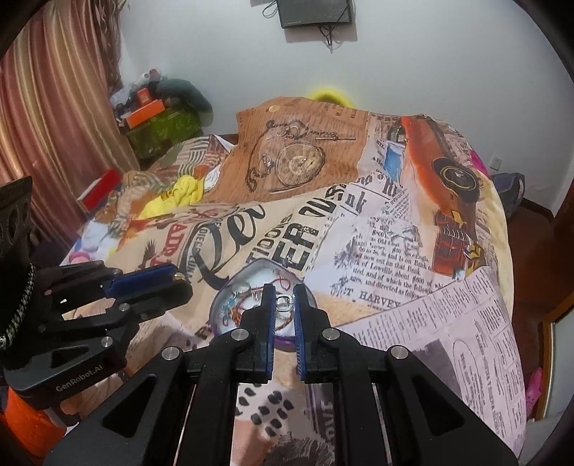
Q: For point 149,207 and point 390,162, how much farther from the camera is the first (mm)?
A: ~88 mm
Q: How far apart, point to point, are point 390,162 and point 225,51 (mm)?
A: ~1356 mm
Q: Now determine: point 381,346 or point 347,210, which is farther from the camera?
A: point 347,210
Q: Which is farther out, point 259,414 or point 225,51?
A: point 225,51
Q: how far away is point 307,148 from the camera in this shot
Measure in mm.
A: ~534 mm
